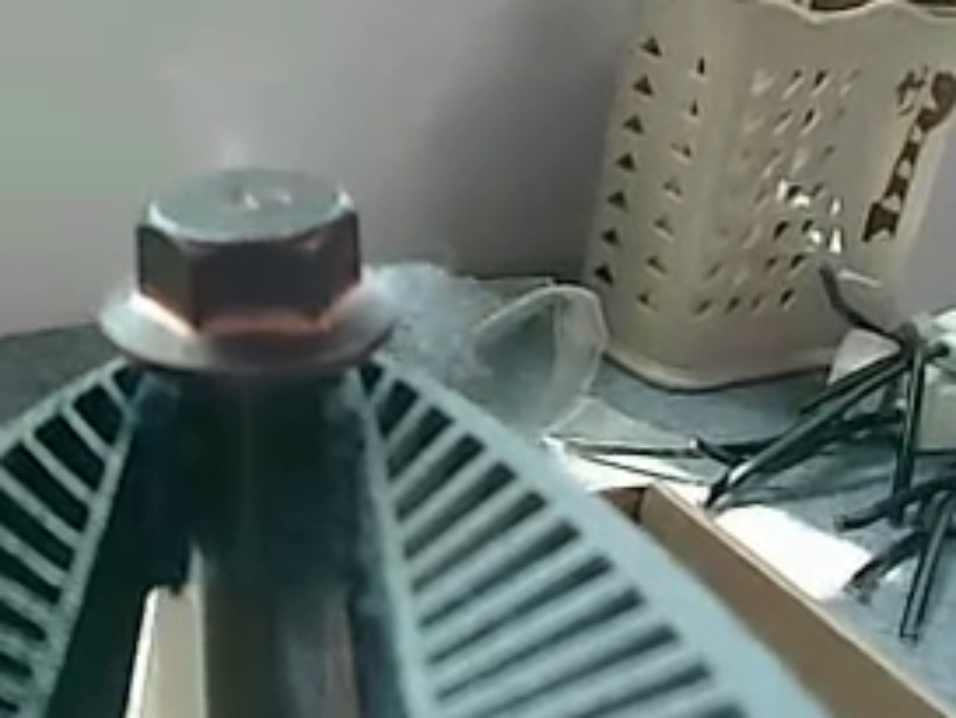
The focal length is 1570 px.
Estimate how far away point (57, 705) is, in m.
0.09
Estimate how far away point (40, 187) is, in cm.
55.1
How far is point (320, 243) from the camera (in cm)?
12.0
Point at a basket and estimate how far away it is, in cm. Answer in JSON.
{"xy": [779, 134], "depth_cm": 60.1}
